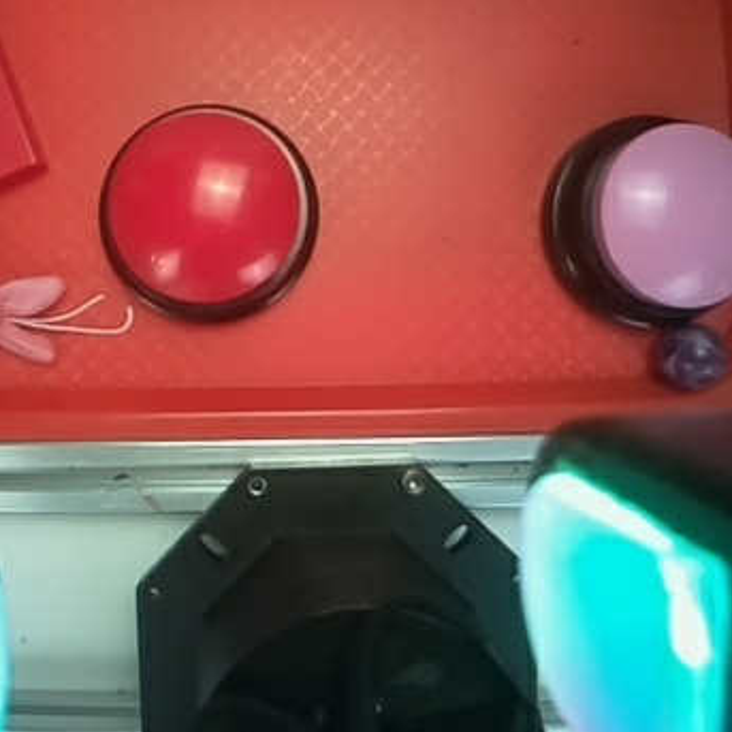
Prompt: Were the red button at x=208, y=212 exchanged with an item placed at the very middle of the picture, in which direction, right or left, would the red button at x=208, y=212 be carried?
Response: right

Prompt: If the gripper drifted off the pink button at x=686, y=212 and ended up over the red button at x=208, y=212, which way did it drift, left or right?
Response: left

